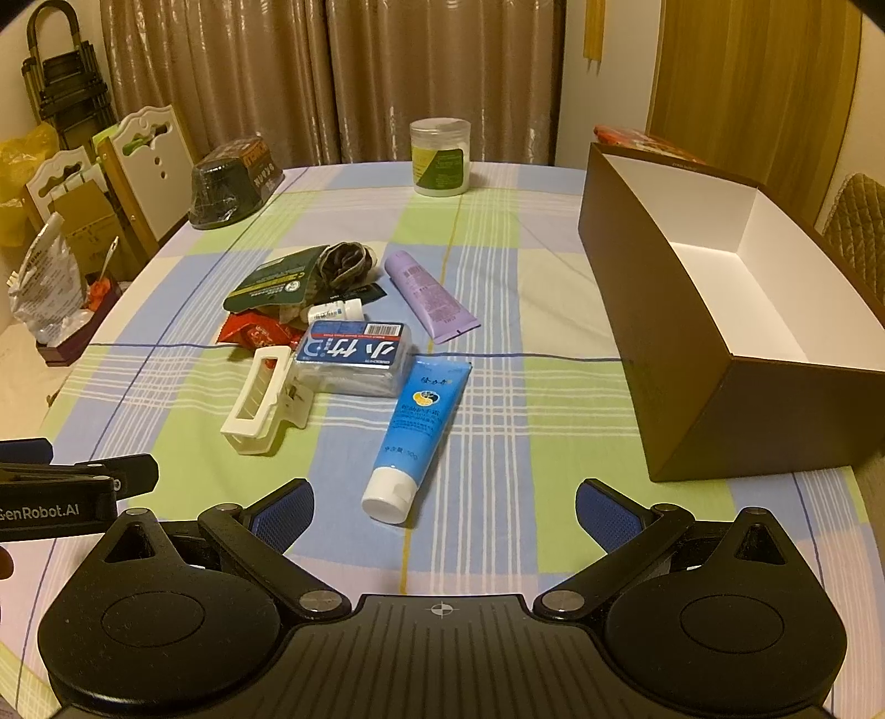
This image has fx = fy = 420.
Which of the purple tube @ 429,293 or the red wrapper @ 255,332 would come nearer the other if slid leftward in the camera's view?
the purple tube
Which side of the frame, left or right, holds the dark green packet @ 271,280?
left
